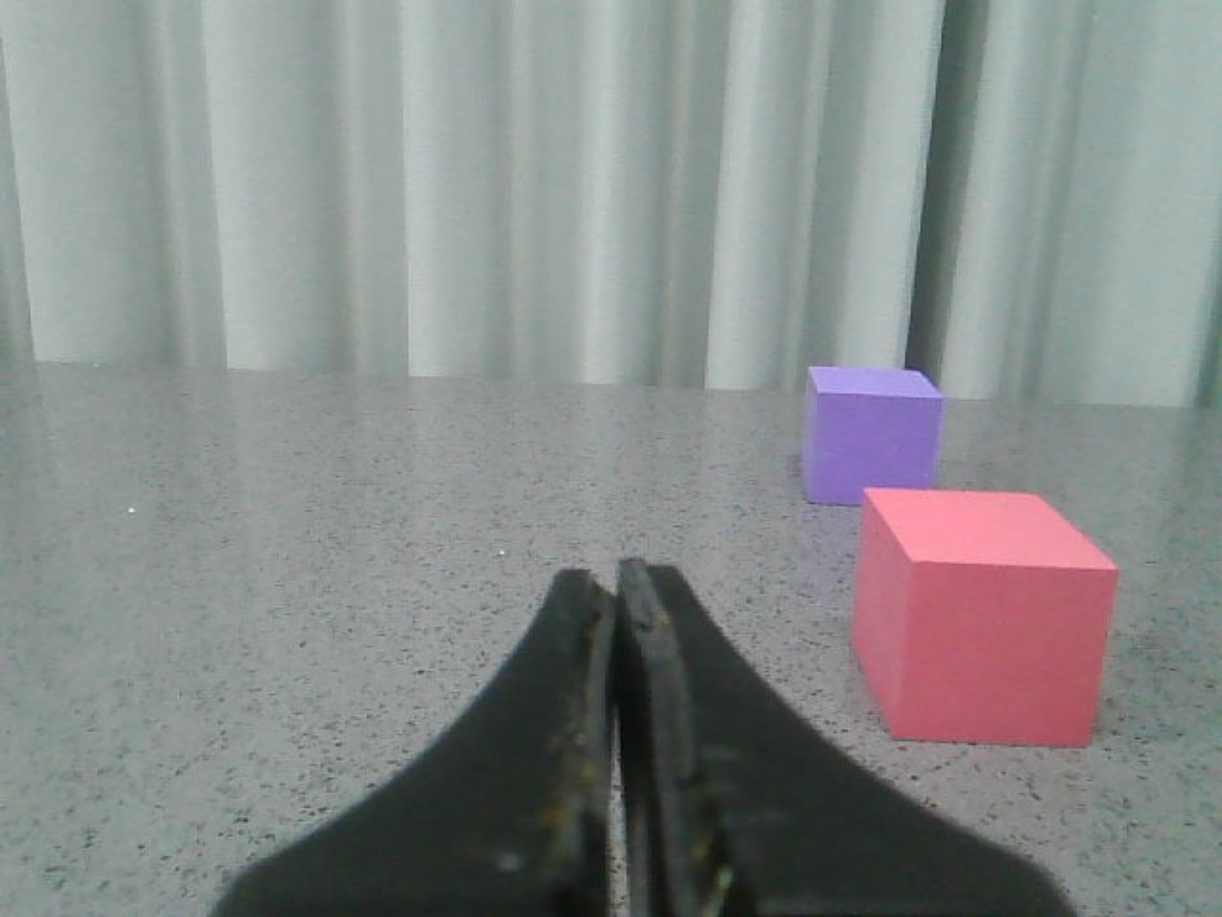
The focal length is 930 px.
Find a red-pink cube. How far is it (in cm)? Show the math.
Location: (982, 610)
Endpoints: (855, 611), (1108, 622)
Apparent size = sqrt((1108 - 855)^2 + (622 - 611)^2) = 253 px
True size ≈ 8.1 cm
Depth = focal length * true size / apparent size = 930 * 8.1 / 253 = 29.8 cm
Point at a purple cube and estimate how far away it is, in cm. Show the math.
Location: (871, 430)
Endpoints: (805, 433), (938, 439)
Apparent size = sqrt((938 - 805)^2 + (439 - 433)^2) = 133 px
True size ≈ 6.5 cm
Depth = focal length * true size / apparent size = 930 * 6.5 / 133 = 45.5 cm
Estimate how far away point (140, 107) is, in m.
0.713
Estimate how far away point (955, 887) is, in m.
0.057
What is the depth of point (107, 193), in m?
0.720
